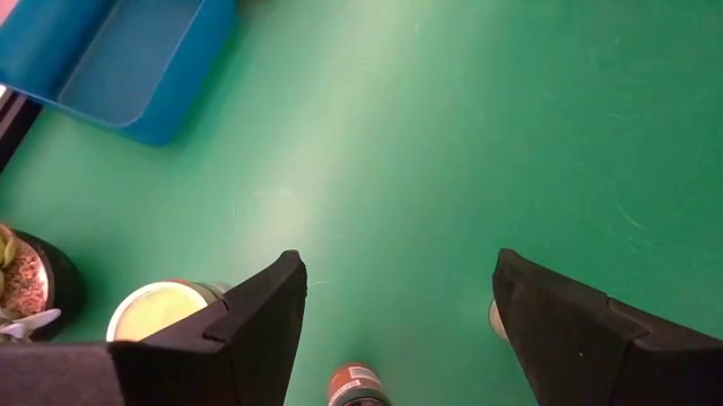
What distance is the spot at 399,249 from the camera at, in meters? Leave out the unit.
0.347
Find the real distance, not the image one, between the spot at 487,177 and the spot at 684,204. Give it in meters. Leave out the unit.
0.221
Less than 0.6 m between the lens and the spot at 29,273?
yep
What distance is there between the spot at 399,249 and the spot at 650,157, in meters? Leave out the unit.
0.300
